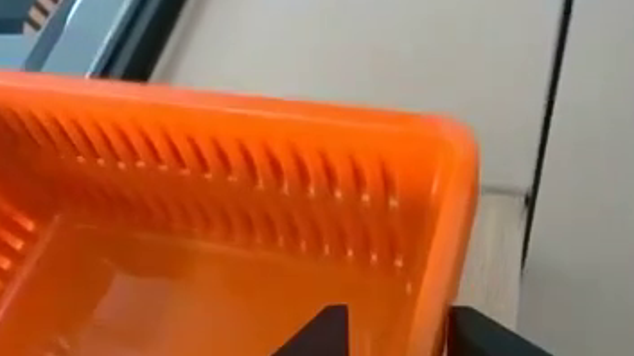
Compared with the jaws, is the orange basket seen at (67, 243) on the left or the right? left
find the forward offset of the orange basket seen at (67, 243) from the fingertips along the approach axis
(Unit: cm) ~8.3 cm
